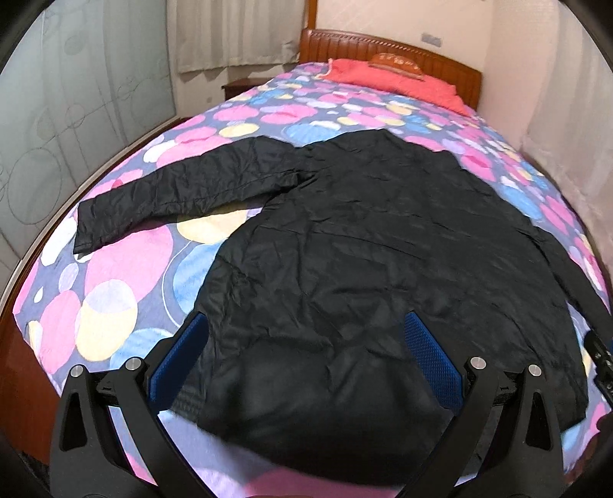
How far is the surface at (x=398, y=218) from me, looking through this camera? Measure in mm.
I'd say 293 mm.
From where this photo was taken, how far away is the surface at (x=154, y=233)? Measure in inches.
Its depth is about 10.9 in.
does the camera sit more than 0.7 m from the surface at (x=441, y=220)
no
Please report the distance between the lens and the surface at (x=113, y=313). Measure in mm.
195 mm.
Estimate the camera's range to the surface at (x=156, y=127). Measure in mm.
1762 mm.
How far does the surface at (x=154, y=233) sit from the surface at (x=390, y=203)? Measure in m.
They're about 0.341 m apart.
